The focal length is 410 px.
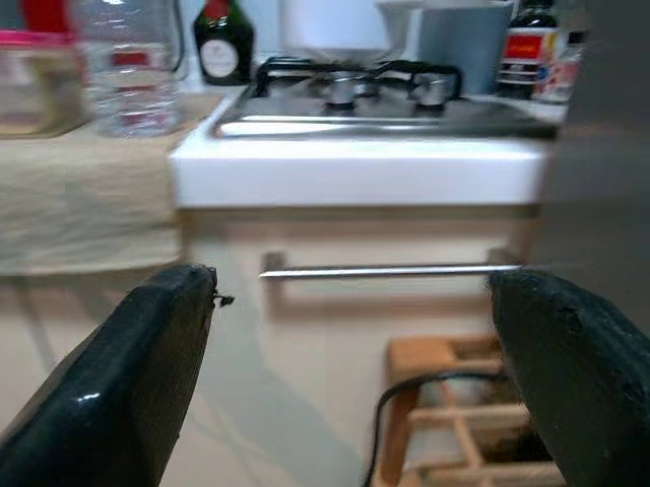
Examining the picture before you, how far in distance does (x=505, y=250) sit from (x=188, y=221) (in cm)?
24.7

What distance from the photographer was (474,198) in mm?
298

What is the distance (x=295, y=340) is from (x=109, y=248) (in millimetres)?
166

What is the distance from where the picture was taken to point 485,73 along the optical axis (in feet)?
2.067

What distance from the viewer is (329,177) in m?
0.283

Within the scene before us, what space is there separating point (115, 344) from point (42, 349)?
1.160ft

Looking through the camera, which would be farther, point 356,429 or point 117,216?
point 356,429

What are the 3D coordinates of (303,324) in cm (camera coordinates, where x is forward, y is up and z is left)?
(34.9, -7.3, 1.8)

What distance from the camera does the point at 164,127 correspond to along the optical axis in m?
0.308

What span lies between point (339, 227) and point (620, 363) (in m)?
0.251

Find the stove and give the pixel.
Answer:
(381, 102)

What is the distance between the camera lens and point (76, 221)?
26.9 cm

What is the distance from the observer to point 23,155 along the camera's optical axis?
0.850 feet

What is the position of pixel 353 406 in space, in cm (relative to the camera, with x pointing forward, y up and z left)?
(39.5, -16.3, -2.9)

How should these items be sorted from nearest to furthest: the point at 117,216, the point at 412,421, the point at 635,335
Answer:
the point at 635,335
the point at 117,216
the point at 412,421

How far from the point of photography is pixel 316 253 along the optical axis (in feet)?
1.044

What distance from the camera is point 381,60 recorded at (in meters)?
0.561

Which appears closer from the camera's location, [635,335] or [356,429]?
[635,335]
